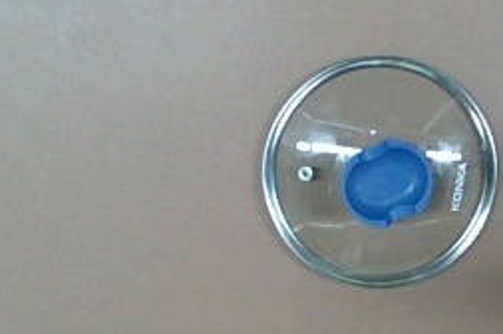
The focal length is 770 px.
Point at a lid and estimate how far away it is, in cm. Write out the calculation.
Pixel: (378, 166)
Endpoints: (263, 171), (496, 171)
Span in the image = 496 - 263 = 233 px
True span: about 17.3 cm
Distance from the camera = focal length * true span / span in the image = 770 * 17.3 / 233 = 57.2 cm
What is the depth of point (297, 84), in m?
0.562
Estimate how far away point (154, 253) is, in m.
0.582
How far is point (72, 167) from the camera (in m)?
0.568
